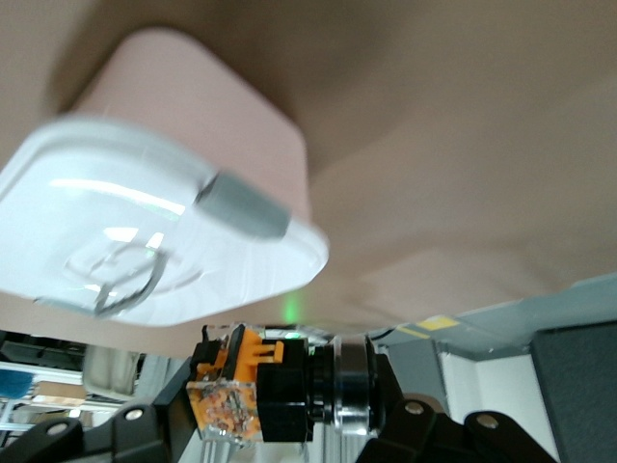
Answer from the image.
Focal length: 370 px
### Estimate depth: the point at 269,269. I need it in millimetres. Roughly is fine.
321

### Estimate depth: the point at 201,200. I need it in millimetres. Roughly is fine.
232

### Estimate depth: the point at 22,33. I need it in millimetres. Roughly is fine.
303

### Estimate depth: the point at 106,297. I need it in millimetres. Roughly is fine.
361

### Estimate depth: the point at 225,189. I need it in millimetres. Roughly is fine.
230

